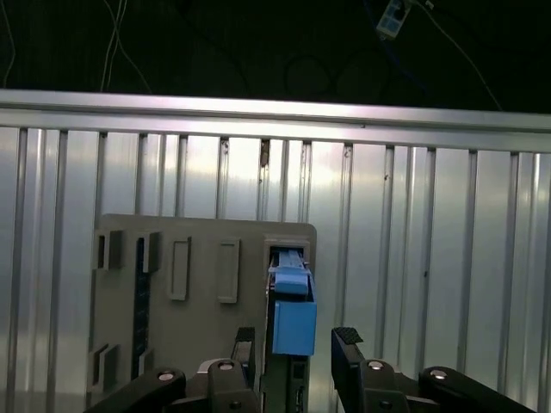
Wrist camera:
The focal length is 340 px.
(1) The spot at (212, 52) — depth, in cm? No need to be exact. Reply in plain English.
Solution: The spot at (212, 52) appears at a camera distance of 118 cm.
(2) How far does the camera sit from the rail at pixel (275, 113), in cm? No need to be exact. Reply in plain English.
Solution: Relative to the camera, the rail at pixel (275, 113) sits at a depth of 33 cm.
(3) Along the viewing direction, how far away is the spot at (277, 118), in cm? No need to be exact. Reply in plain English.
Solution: In camera coordinates, the spot at (277, 118) has a depth of 33 cm.
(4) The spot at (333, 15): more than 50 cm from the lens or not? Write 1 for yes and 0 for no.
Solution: 1
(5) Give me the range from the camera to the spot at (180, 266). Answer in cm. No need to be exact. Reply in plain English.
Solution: Measured from the camera, the spot at (180, 266) is 31 cm away.
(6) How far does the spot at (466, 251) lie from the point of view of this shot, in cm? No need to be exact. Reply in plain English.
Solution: The spot at (466, 251) appears at a camera distance of 33 cm.
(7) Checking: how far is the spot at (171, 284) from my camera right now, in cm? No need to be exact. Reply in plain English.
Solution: The spot at (171, 284) is at a depth of 31 cm.
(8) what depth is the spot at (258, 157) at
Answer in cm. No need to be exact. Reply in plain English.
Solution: The z-distance from the camera to the spot at (258, 157) is 33 cm.
